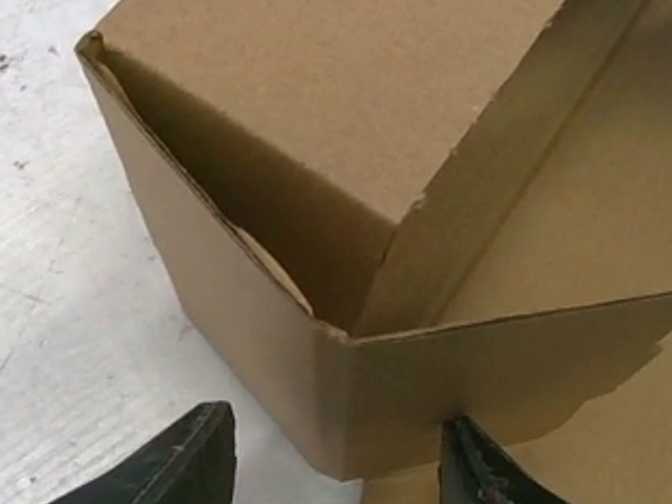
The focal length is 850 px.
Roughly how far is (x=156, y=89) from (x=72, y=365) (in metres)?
0.089

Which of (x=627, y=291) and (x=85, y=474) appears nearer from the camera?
(x=85, y=474)

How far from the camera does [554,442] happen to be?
0.637 feet

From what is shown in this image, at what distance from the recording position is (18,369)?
0.183m

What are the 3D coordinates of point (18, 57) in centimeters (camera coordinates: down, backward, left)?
(-4.7, -21.4, 7.7)

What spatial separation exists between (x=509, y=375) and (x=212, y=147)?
0.202ft

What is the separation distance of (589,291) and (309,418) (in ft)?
0.310

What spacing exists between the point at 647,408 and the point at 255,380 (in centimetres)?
9.8

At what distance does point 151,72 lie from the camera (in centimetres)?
11.4

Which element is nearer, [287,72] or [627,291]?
[287,72]

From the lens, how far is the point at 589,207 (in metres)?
0.220

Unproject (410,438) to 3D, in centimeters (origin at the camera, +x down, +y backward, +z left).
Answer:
(3.5, -15.6, -1.4)

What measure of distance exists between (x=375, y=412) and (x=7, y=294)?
0.098m

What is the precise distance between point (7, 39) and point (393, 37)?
0.134 metres

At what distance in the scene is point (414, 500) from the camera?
0.183m

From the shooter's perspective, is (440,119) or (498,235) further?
(498,235)

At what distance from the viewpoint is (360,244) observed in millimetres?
114

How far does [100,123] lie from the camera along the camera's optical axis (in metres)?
0.210

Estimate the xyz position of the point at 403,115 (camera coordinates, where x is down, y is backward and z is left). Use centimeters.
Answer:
(-1.8, -11.2, -0.9)

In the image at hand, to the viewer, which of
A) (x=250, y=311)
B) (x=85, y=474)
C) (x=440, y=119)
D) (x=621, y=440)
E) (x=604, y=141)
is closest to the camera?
(x=440, y=119)

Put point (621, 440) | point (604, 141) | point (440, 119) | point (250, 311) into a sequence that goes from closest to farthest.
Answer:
1. point (440, 119)
2. point (250, 311)
3. point (621, 440)
4. point (604, 141)

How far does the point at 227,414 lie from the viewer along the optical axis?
0.146 metres

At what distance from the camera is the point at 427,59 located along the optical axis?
116 mm
